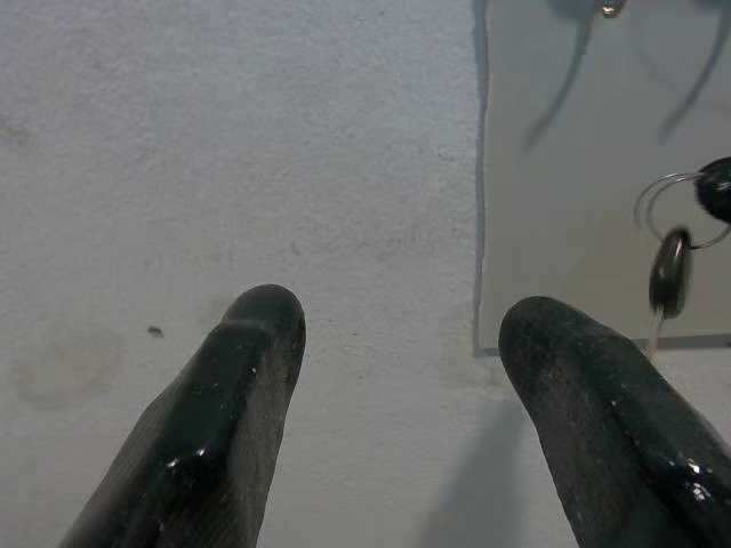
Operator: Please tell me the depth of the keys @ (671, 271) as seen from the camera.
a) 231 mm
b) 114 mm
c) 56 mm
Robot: a
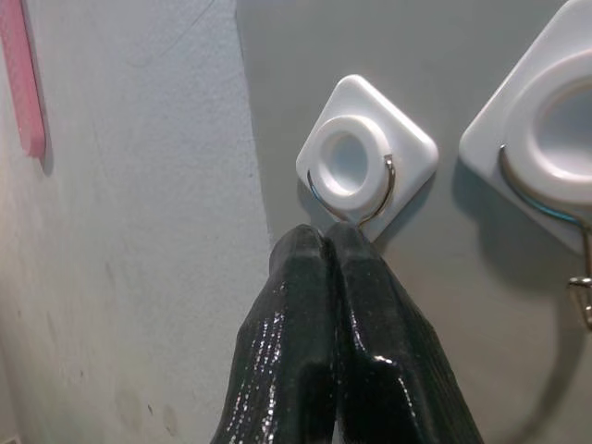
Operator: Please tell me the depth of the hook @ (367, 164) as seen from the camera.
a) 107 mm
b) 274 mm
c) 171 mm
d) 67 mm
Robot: a
